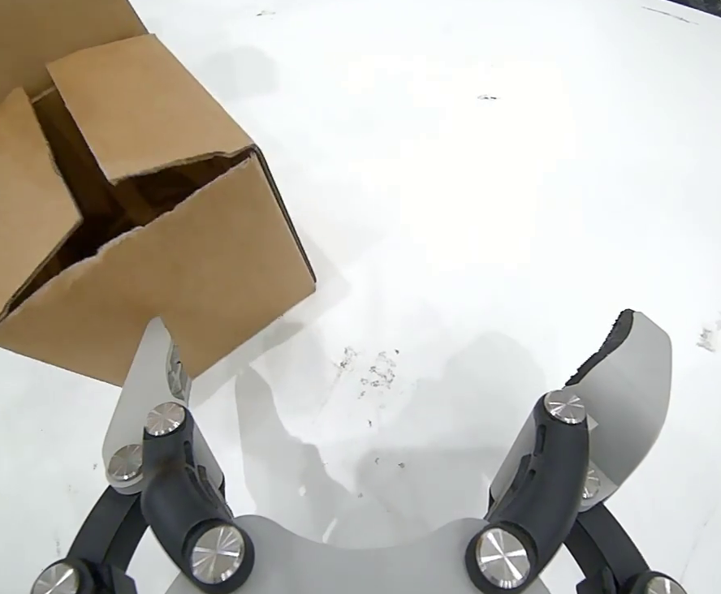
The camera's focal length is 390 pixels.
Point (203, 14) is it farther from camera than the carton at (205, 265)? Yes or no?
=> yes
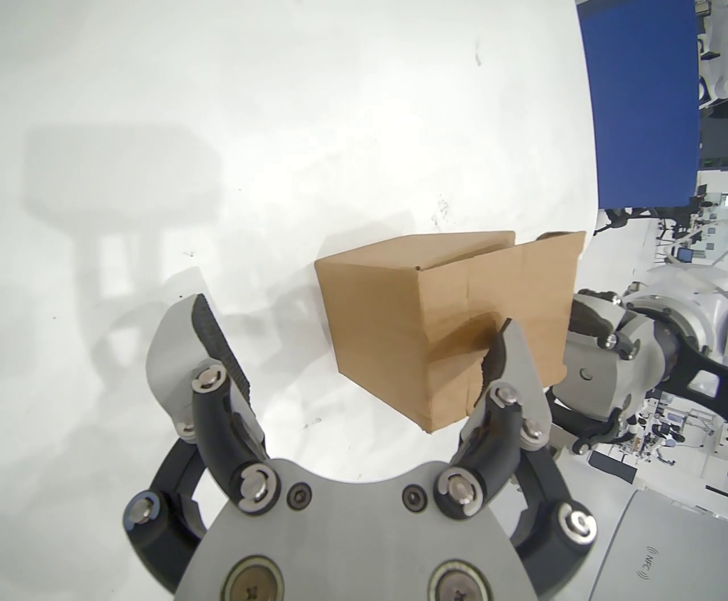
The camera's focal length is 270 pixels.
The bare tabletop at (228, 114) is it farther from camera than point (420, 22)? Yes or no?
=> no
